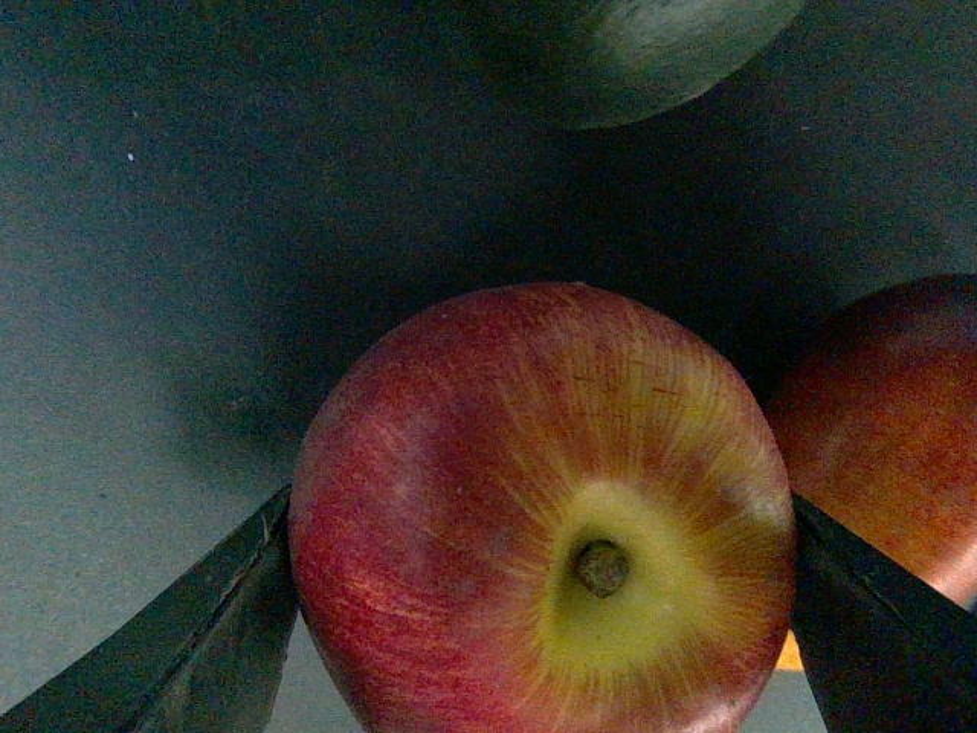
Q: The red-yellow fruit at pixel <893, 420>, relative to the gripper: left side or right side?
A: right
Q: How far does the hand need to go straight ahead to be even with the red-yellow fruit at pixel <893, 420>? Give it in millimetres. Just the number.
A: 21
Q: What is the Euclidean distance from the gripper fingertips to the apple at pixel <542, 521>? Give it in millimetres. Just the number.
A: 27
